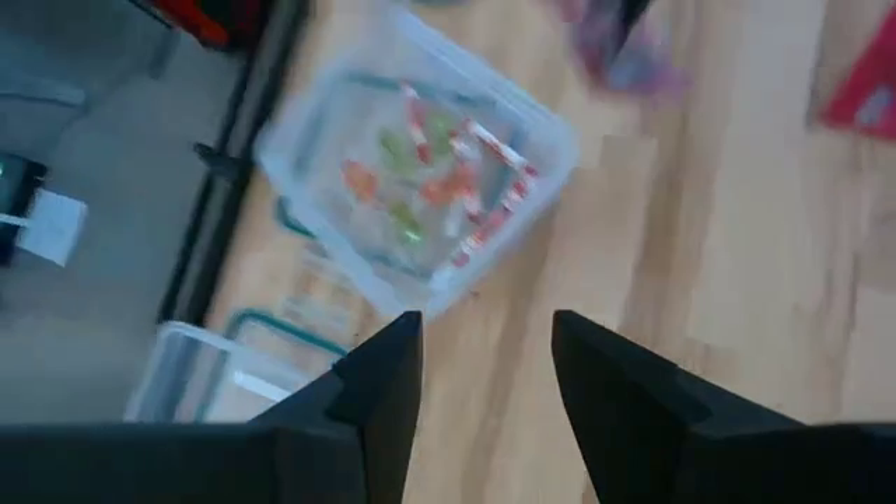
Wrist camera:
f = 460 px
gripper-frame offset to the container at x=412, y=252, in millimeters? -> left 48 / down 86 / forward 298
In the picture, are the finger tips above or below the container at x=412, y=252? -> below
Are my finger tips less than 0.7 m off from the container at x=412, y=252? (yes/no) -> yes
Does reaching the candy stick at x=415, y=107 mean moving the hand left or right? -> left
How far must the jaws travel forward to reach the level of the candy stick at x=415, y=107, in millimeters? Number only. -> 364
